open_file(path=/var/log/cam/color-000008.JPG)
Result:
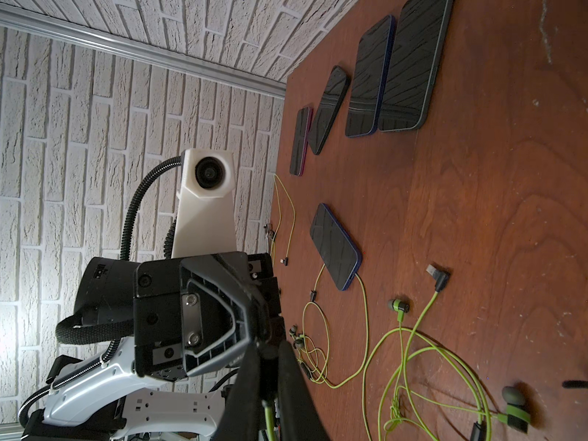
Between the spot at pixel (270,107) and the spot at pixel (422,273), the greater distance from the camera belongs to the spot at pixel (270,107).
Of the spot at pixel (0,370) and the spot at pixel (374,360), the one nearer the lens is the spot at pixel (374,360).
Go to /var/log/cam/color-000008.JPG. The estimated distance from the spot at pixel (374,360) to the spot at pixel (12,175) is 89.8 centimetres.
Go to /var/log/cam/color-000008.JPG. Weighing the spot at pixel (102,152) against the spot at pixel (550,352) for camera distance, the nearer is the spot at pixel (550,352).
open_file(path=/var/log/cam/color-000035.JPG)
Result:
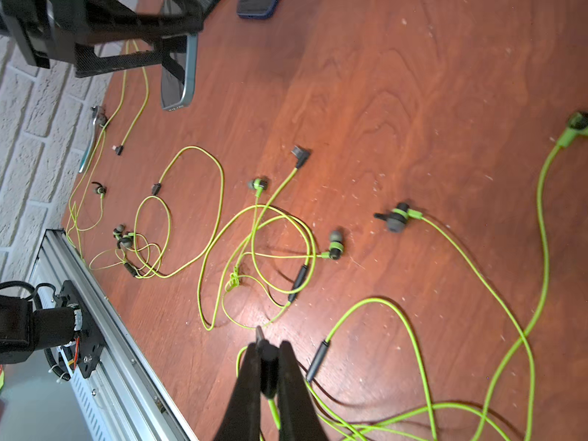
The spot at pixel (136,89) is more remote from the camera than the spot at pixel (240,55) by 12.3 centimetres.
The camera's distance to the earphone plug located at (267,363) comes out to 8.1 centimetres.
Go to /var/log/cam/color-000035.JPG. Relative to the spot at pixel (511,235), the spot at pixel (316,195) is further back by 6.9 centimetres.
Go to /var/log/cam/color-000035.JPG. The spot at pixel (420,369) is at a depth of 19.3 centimetres.
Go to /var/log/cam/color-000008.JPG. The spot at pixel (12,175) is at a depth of 56.4 centimetres.
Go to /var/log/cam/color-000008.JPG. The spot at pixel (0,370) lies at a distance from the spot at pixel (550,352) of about 109.8 centimetres.
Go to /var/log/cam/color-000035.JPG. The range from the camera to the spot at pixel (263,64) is 30.8 centimetres.
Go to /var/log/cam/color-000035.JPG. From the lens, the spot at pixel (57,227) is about 58.9 centimetres away.
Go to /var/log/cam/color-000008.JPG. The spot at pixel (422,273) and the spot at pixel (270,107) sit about 67.3 centimetres from each other.
